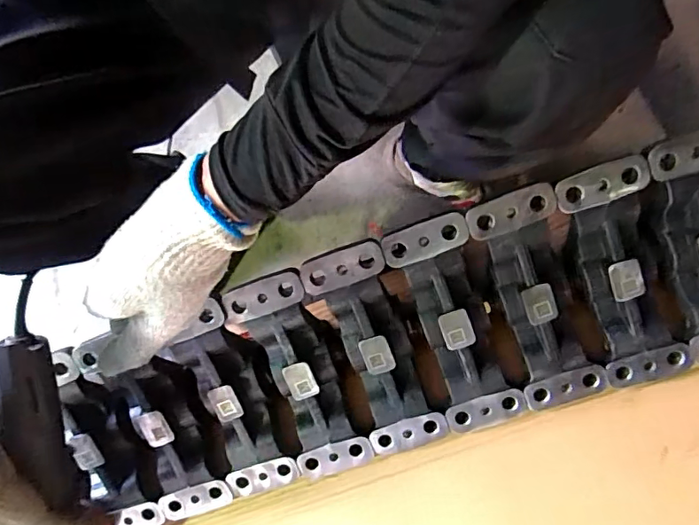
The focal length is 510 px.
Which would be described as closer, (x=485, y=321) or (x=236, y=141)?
(x=236, y=141)

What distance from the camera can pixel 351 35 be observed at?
10.15 inches

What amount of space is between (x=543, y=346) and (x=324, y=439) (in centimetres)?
24.5

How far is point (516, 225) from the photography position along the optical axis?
477 millimetres

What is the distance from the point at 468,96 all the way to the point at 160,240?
0.21m

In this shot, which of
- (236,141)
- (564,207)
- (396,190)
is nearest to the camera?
(236,141)

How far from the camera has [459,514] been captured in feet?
1.79

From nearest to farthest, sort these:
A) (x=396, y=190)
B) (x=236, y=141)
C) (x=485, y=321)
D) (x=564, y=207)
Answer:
(x=236, y=141) → (x=564, y=207) → (x=485, y=321) → (x=396, y=190)

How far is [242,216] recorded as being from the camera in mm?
290

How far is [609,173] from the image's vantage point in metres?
0.46

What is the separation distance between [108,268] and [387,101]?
7.32 inches

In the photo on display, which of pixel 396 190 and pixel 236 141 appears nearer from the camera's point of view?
pixel 236 141

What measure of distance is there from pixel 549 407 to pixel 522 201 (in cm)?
21.6

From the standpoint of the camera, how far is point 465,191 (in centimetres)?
66.6

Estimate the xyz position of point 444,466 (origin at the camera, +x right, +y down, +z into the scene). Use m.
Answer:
(0.105, 0.227, 0.564)

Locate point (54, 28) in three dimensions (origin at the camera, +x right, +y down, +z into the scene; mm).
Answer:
(-234, -185, 405)

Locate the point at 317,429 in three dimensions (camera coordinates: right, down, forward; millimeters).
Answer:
(-33, 175, 534)

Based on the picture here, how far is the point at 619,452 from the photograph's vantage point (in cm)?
53.5

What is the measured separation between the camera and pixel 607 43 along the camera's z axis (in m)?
0.27

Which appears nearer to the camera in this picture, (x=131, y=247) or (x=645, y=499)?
(x=131, y=247)

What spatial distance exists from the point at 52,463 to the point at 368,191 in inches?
20.61

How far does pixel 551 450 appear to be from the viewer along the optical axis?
0.55m

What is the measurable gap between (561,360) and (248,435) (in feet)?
1.10
